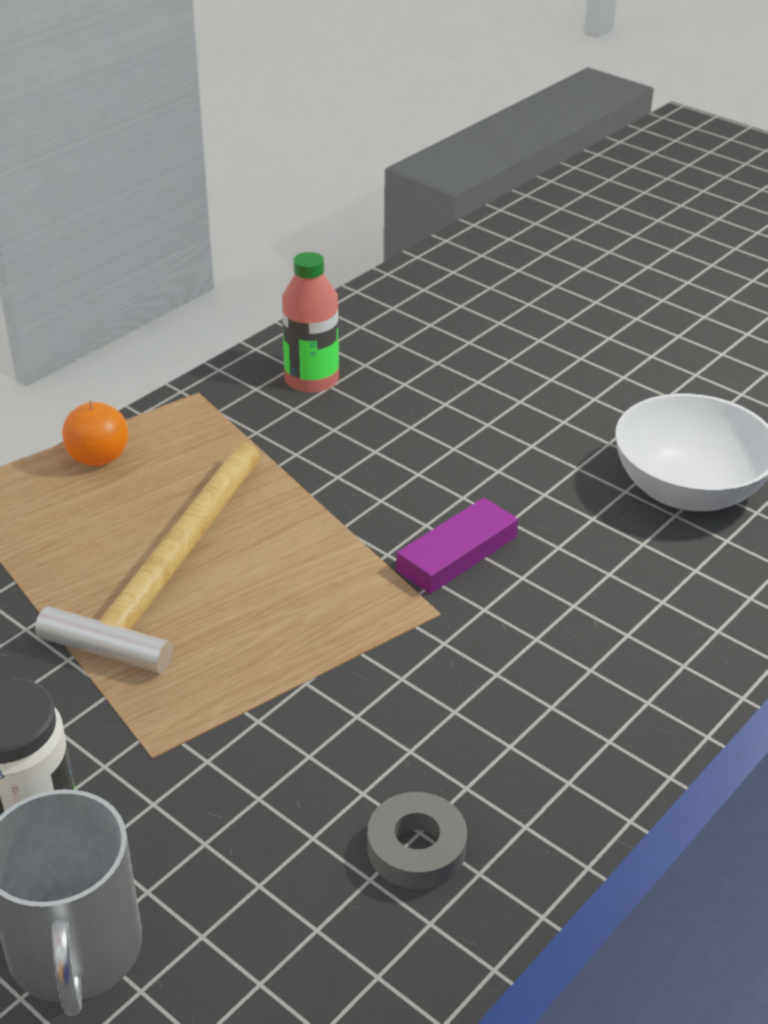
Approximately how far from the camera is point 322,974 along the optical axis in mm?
916

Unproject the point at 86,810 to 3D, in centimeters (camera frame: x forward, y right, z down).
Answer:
(90.9, -19.1, 19.2)

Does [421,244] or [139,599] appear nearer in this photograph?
[139,599]

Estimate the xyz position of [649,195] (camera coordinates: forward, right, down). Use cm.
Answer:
(179.0, 33.7, -40.1)

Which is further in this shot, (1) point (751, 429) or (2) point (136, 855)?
(1) point (751, 429)

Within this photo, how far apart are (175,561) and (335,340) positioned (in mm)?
330

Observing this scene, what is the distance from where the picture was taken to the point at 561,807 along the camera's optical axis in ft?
3.362

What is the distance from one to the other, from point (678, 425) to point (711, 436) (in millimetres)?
33

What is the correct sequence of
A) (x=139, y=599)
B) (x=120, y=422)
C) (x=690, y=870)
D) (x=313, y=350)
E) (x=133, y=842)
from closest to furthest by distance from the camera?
(x=690, y=870) < (x=133, y=842) < (x=139, y=599) < (x=120, y=422) < (x=313, y=350)

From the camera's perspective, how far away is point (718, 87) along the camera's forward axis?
3.925m

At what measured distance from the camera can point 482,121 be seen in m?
2.693

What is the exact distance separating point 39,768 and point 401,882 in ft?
0.840

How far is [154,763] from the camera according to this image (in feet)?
3.454

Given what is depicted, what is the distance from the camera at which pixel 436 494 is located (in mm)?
1309

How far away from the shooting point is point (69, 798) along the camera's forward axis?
0.904 metres

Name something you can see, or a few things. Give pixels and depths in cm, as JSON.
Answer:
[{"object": "mug", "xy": [59, 866], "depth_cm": 94.4}]

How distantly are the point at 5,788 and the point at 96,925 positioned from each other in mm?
117

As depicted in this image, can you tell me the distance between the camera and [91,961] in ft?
2.886
